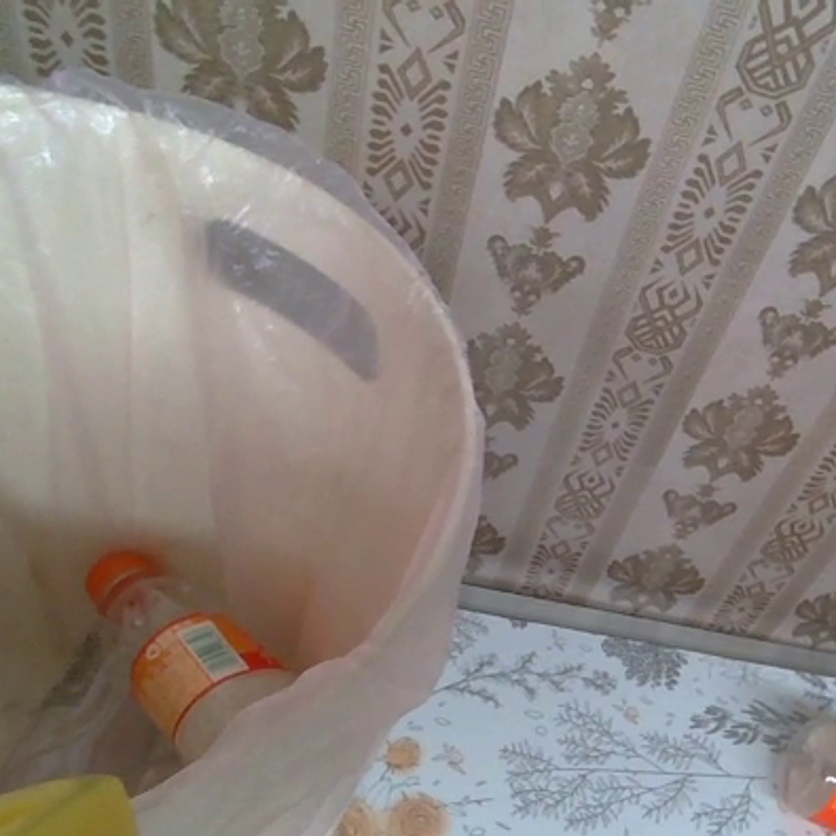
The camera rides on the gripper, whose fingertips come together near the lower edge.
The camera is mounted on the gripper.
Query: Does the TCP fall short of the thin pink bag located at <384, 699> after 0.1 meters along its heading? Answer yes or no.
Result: no
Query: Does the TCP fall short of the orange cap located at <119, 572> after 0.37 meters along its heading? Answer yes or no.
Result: no
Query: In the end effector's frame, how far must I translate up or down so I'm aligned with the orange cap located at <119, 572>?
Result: down: 130 millimeters
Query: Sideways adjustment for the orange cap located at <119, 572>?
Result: left: 201 millimeters
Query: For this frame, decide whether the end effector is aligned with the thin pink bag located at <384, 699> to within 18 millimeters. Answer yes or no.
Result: no
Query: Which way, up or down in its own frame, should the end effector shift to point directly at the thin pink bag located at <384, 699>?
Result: down
